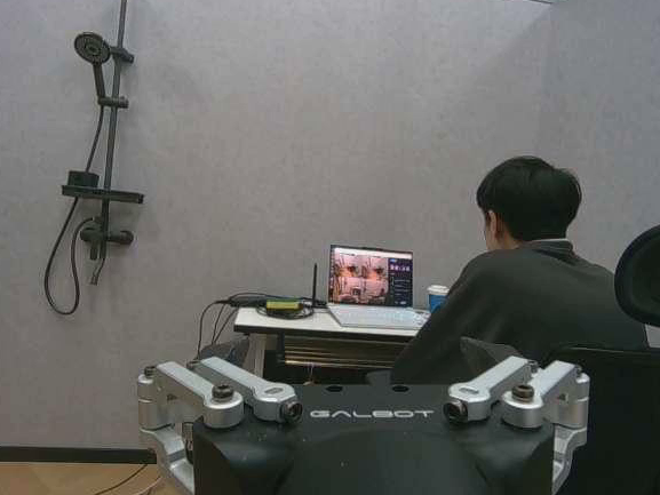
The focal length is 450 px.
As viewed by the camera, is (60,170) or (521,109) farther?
(521,109)

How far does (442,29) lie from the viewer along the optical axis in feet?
6.257

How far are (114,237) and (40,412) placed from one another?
768 mm

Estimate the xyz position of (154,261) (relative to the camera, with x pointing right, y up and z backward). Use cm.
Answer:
(-70.6, -5.5, -181.0)

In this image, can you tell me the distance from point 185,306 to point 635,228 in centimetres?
164.9

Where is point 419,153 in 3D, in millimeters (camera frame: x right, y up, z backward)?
(386, 407, -1928)

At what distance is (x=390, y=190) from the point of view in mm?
1920

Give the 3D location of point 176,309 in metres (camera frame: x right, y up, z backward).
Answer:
(-0.625, -0.252, -1.832)

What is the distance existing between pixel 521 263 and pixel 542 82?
1507mm

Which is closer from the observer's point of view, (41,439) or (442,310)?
(442,310)

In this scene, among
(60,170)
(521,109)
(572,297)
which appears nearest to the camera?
(572,297)

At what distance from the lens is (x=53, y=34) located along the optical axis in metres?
1.712

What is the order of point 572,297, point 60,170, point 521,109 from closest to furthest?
point 572,297 → point 60,170 → point 521,109

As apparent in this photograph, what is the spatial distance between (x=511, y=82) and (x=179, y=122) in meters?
1.443

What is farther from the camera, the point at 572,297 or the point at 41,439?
the point at 41,439

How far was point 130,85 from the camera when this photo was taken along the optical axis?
69.35 inches

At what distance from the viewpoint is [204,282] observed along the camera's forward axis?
1841 millimetres

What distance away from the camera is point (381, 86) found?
1.890 m

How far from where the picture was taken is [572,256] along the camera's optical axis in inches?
34.01

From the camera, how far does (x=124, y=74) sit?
69.19 inches

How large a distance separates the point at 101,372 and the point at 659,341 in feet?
6.363

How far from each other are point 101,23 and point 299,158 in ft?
3.039

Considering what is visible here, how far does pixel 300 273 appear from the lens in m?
1.891
